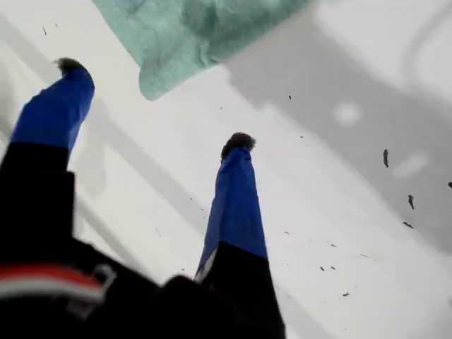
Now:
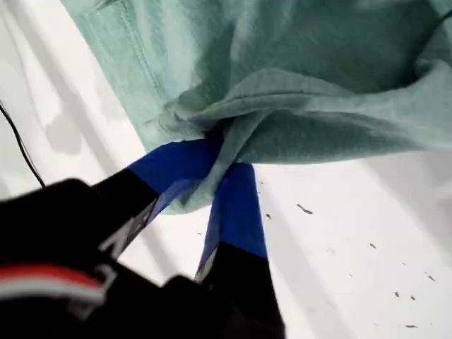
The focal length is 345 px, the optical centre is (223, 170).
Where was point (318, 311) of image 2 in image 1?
[284, 299]
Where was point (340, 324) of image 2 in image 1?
[305, 306]
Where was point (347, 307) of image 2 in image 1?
[300, 286]
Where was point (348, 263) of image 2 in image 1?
[279, 242]
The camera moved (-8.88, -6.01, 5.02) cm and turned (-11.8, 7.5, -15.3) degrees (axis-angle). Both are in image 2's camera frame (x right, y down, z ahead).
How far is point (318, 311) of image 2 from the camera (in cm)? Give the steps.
Same point in image 1: (284, 299)
Lens distortion: small
Corrected for the turn = (284, 299) rotated by (11.8, -7.5, 15.3) degrees = (212, 228)
Shift in x = 212 - 318 = -106 px
Pixels from centre = 212 - 223 = -11 px
Depth = (focal length * move right - pixels from centre * move ahead) / shift = (345 * (-8.88) - (-11) * 5.02) / (-106) = (-3063.6 - (-55.22)) / (-106) = -3008.38 / (-106) = 28.4 cm
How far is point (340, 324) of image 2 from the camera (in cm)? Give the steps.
Same point in image 1: (305, 306)
Lens distortion: small
Corrected for the turn = (305, 306) rotated by (11.8, -7.5, 15.3) degrees = (229, 238)
Shift in x = 229 - 340 = -111 px
Pixels from centre = 229 - 223 = 6 px
Depth = (focal length * move right - pixels from centre * move ahead) / shift = (345 * (-8.88) - 6 * 5.02) / (-111) = (-3063.6 - 30.12) / (-111) = -3093.72 / (-111) = 27.9 cm
